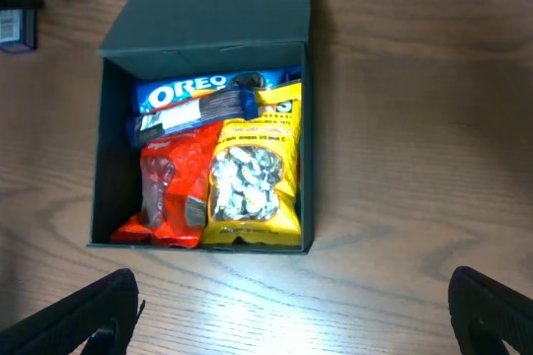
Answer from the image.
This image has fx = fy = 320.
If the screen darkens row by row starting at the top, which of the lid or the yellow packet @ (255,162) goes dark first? The lid.
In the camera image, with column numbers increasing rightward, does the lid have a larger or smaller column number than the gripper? Smaller.
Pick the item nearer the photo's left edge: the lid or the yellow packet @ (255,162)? The lid.
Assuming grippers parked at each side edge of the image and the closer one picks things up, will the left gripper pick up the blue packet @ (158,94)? Yes.
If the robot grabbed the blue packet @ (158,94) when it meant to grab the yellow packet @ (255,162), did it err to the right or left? Left.
